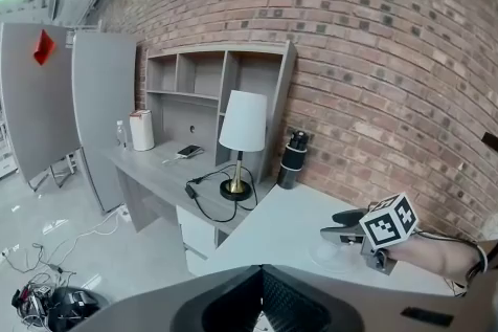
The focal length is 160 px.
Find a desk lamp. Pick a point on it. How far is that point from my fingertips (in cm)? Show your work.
Where the fingertips would meet: at (271, 263), depth ≈ 11.0 cm
Desk lamp: at (244, 128), depth ≈ 46.4 cm
Forward = object depth − fingertip depth = 46.4 − 11.0 = 35.4 cm
Right of the fingertips ≈ -5.8 cm
Down from the fingertips ≈ -24.5 cm
Distance = √(forward² + right² + down²) = √(35.4² + (-5.8)² + (-24.5)²) = 43.4 cm
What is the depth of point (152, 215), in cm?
121.6
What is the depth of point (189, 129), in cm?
94.5
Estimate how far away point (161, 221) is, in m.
1.27
